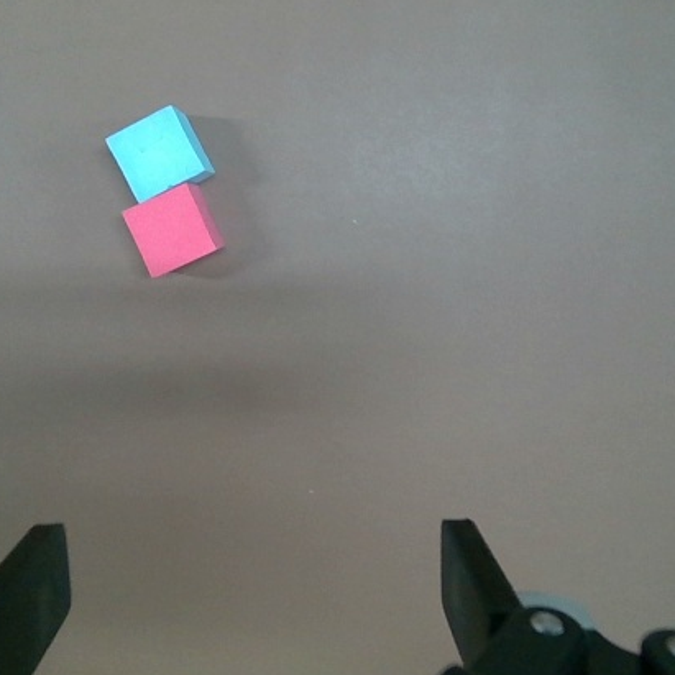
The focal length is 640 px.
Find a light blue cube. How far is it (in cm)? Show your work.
Pixel: (156, 151)
Endpoints: (123, 175), (196, 137)
Size in the image = √((196 − 123)² + (175 − 137)²) = 82 px
Actual size ≈ 6.6 cm
Depth = focal length × actual size ÷ size in the image = 640 × 6.6 ÷ 82 = 51.5 cm
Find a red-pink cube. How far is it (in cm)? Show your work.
Pixel: (171, 225)
Endpoints: (136, 246), (210, 212)
Size in the image = √((210 − 136)² + (246 − 212)²) = 81 px
Actual size ≈ 6.6 cm
Depth = focal length × actual size ÷ size in the image = 640 × 6.6 ÷ 81 = 52.1 cm
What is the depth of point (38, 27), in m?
0.554
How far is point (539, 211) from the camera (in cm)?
55.8
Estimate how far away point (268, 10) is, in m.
0.544
